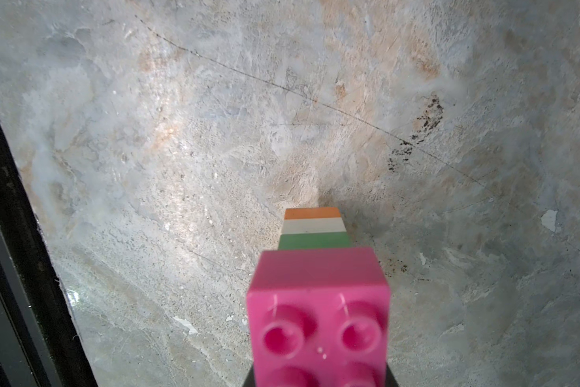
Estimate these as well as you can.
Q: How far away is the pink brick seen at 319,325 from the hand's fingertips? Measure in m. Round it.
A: roughly 0.05 m
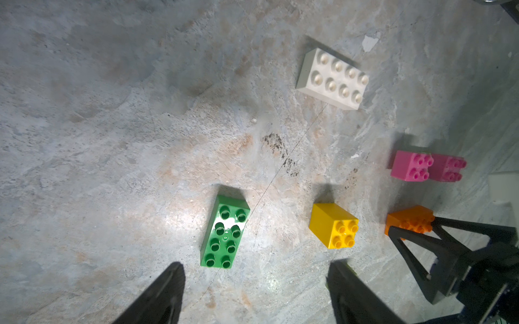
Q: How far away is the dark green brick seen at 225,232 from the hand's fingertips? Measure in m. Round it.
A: roughly 0.09 m
